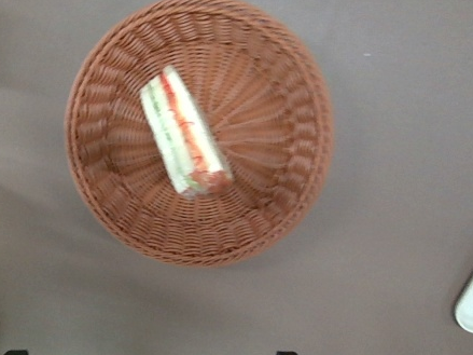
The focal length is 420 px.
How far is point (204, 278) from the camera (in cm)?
57.1
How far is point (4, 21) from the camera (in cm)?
47.9
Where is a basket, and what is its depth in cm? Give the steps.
Pixel: (254, 80)
Endpoints: (66, 131), (332, 131)
Apparent size = 332 - 66 = 266 px
Actual size: about 28.9 cm
Depth = focal length * actual size / apparent size = 420 * 28.9 / 266 = 45.6 cm
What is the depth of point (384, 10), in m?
0.448
